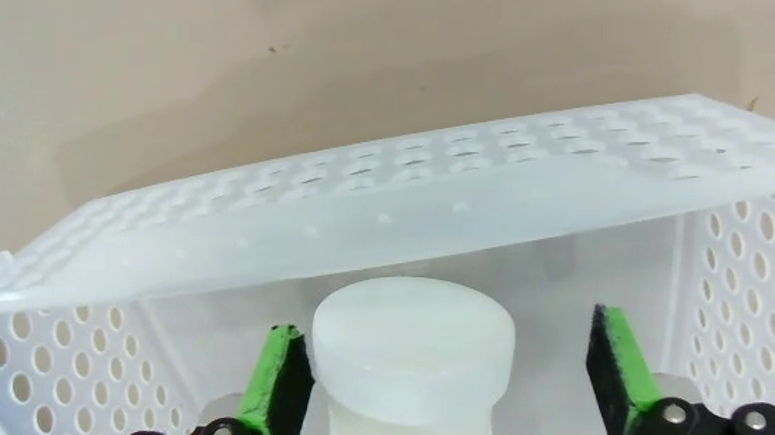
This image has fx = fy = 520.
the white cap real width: 0.05 m
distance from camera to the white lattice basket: 0.13 m
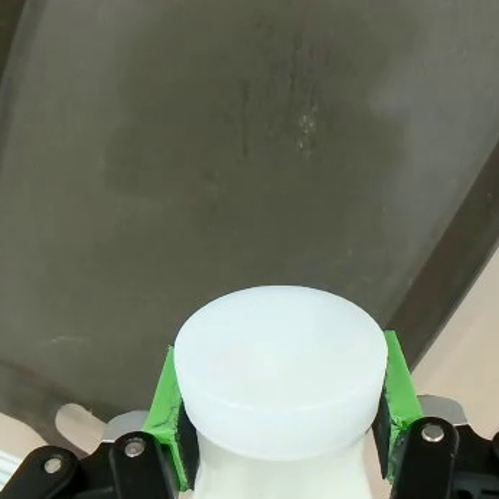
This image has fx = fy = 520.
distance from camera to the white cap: 0.12 m
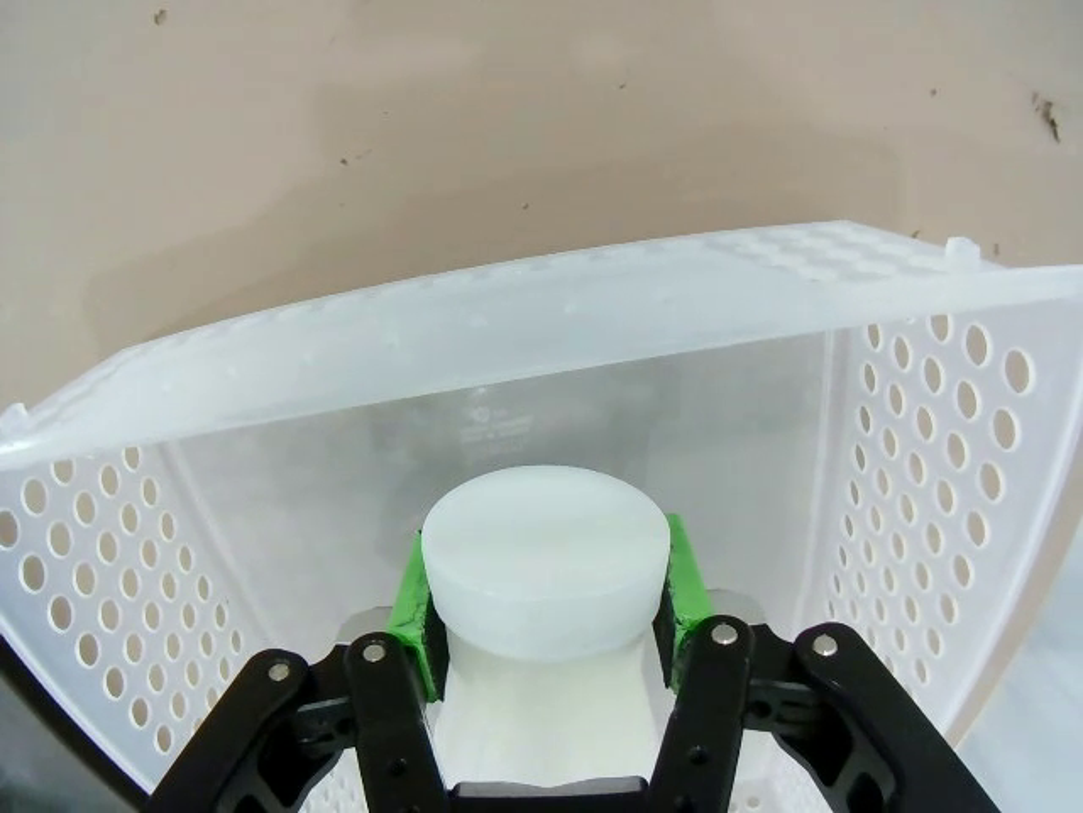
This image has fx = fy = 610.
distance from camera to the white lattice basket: 0.16 m
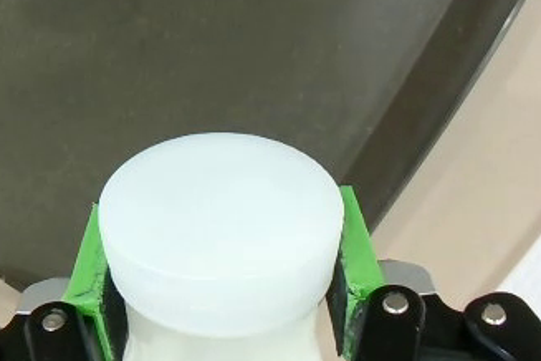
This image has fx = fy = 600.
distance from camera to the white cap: 0.12 m
